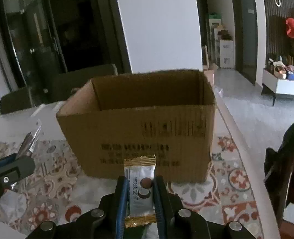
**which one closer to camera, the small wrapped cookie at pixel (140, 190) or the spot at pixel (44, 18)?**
The small wrapped cookie at pixel (140, 190).

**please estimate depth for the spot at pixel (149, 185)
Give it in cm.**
11.5 centimetres.

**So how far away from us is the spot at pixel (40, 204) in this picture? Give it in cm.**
26.0 centimetres.

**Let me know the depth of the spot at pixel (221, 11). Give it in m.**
3.040 metres.

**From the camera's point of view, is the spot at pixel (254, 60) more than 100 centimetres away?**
Yes.

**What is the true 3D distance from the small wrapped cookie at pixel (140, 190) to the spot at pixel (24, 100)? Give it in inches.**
38.7 inches.

